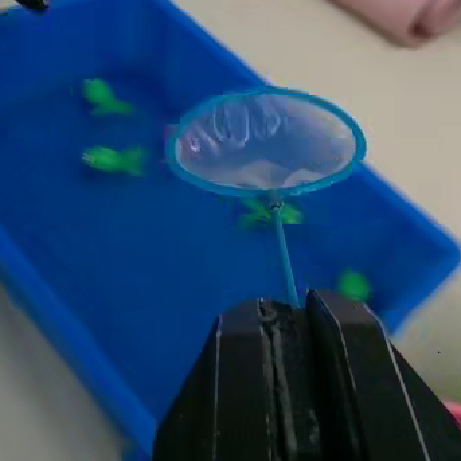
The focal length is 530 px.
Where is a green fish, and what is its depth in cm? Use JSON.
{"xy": [109, 160], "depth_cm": 33.5}
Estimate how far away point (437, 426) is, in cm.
6.1
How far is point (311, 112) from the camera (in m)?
0.206
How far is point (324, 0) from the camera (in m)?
0.572
